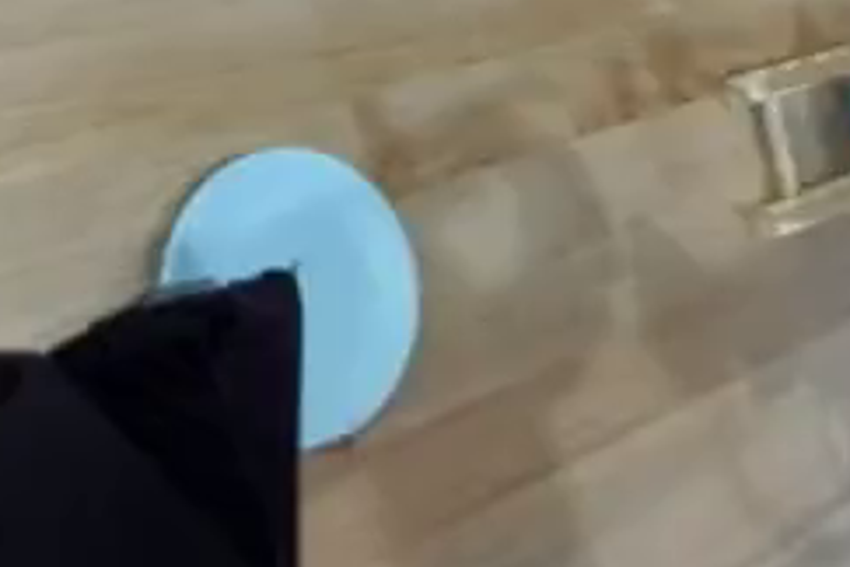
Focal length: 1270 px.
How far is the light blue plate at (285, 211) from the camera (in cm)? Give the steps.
Real span ≈ 11.2 cm
Edge pixels: (217, 172), (396, 383)
Span in the image = √((396 - 217)² + (383 - 172)²) = 277 px
Depth = focal length × real span / span in the image = 1270 × 11.2 / 277 = 51.4 cm
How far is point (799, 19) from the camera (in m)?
0.68
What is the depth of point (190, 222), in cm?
47.0
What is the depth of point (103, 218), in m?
0.46
